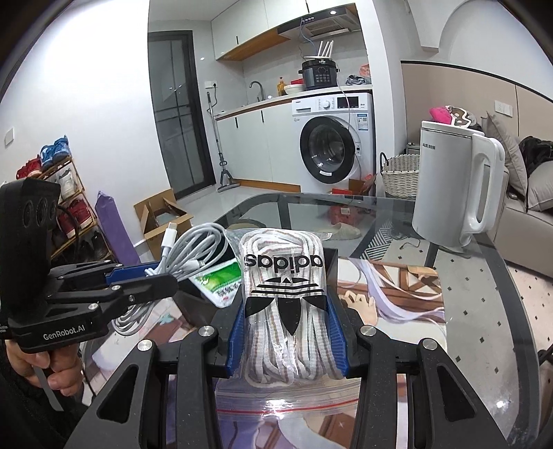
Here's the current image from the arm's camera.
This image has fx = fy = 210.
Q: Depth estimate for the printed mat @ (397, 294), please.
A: about 25.6cm
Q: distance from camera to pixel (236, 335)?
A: about 7.9cm
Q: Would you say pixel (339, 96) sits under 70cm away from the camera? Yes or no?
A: no
